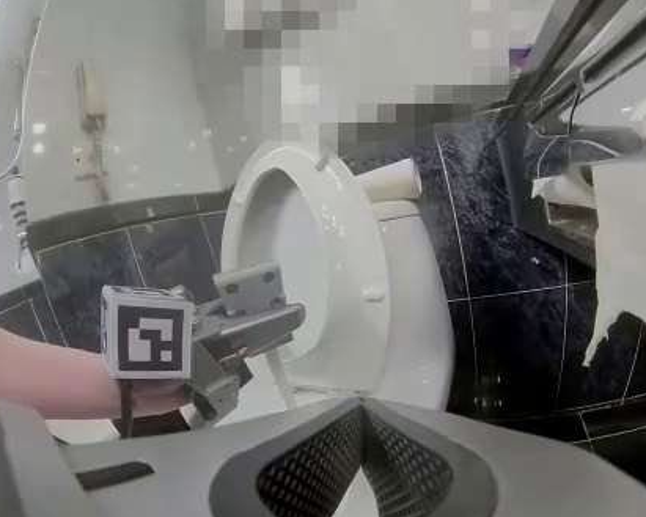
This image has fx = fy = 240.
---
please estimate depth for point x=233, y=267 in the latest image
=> 44.9 centimeters
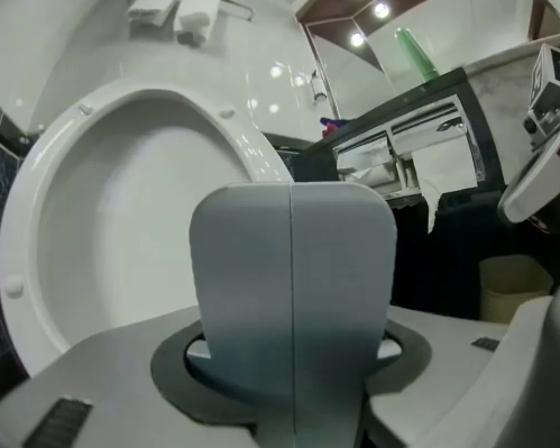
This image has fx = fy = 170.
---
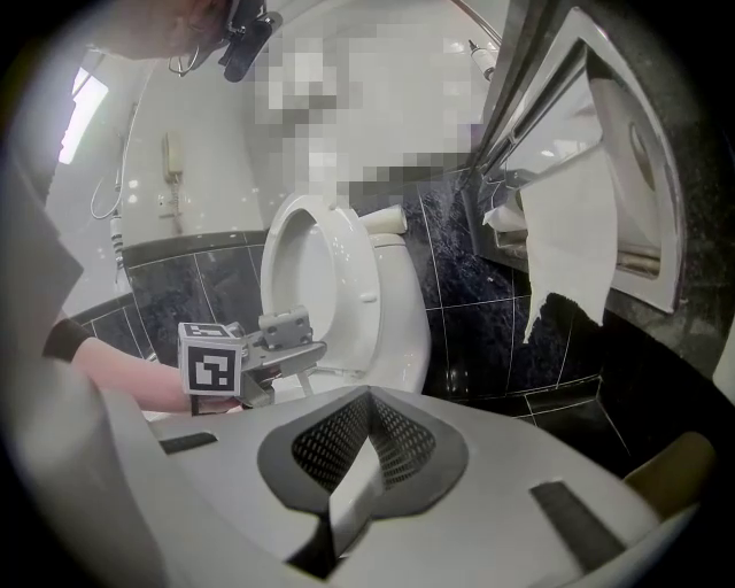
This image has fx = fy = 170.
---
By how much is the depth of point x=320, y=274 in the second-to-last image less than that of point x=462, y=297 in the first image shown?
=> 43.2 centimeters
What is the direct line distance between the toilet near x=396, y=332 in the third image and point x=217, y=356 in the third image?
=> 33.5 centimeters
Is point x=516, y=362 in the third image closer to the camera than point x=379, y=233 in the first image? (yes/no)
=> No
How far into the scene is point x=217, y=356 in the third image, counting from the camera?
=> 14.1 centimeters
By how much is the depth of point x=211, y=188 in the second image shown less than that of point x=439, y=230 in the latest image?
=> 27.5 centimeters
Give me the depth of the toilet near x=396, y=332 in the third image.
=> 39.3 centimeters
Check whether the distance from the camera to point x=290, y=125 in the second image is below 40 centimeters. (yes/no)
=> No
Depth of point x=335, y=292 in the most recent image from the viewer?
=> 30.3 centimeters
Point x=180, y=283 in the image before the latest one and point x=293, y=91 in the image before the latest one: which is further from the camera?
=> Point x=293, y=91 in the image before the latest one
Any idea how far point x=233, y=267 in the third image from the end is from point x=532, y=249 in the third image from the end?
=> 61.1 centimeters
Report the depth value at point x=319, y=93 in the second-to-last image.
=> 63.2 centimeters
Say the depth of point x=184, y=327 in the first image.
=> 17.9 centimeters
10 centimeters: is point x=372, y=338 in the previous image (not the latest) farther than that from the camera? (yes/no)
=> No
